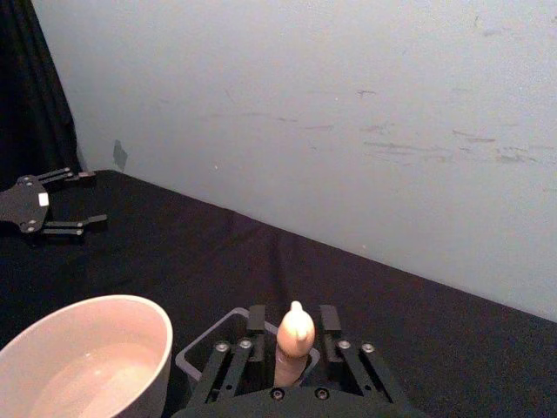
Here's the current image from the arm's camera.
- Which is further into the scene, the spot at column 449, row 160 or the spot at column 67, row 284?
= spot at column 67, row 284
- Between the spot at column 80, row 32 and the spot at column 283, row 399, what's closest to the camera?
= spot at column 283, row 399
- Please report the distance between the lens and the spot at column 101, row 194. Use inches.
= 28.0
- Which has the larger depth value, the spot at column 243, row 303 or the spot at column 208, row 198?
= spot at column 208, row 198
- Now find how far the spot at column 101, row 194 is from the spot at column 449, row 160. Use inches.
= 25.6
